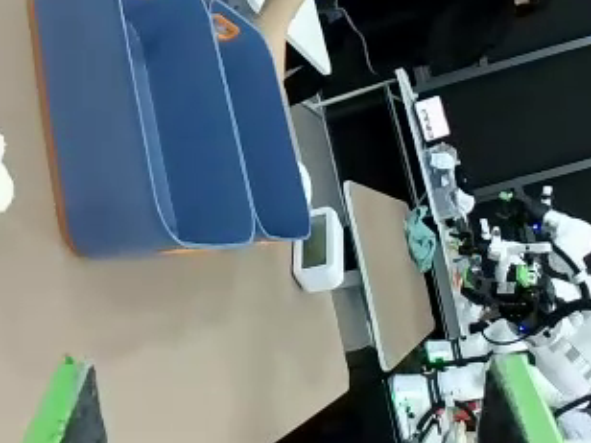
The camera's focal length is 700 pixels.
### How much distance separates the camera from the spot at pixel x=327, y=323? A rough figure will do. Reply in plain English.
The depth is 1.2 m.

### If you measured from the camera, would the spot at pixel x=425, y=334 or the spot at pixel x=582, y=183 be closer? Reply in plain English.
The spot at pixel x=425, y=334, it seems.

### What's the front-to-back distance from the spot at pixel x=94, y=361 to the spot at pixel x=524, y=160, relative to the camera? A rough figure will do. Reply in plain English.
Roughly 3.4 m farther from the camera.

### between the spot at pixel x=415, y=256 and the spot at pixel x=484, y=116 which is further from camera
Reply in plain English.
The spot at pixel x=484, y=116, I'd say.

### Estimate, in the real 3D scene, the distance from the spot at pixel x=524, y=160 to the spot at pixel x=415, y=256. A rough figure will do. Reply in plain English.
I get 1.3 m.

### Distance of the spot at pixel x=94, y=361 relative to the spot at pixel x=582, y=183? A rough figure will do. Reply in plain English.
roughly 3.8 m

